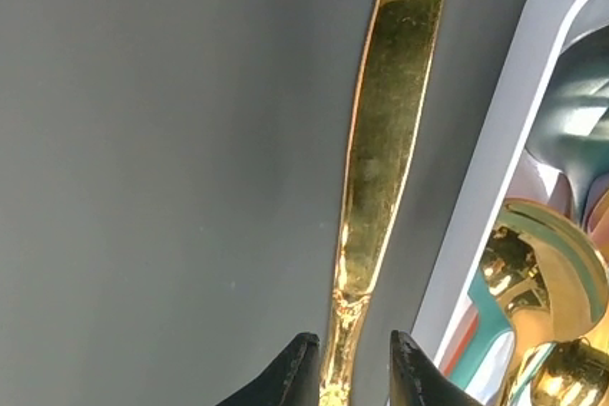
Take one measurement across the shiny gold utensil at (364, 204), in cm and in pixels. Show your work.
Actual size ≈ 1.7 cm
Opposite edges: (342, 200), (396, 211)
Apparent size = √((396 - 342)² + (211 - 200)²) = 55 px
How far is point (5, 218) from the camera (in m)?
0.190
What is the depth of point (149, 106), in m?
0.167
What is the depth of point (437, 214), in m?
0.181
